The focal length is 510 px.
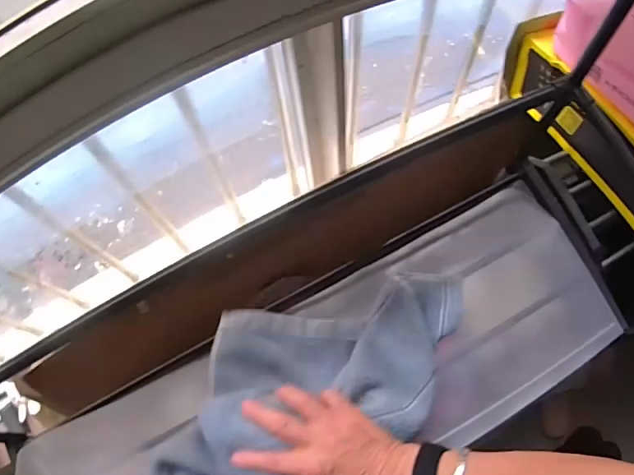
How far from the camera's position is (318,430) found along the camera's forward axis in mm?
418

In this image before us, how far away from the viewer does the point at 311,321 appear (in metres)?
0.549

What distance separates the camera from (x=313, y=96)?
0.564 m

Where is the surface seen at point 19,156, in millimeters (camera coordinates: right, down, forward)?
(-229, -72, 344)

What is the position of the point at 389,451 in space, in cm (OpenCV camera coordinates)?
(6.6, 18.4, 41.1)

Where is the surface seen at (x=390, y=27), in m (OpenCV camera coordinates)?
(0.235, -0.673, 1.498)

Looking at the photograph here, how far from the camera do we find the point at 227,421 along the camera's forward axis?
441mm

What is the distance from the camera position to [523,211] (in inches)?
24.11

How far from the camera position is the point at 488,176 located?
67.3 centimetres

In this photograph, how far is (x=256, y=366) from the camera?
1.718 feet

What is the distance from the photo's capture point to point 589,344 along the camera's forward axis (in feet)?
1.728

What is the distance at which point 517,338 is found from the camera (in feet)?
1.959
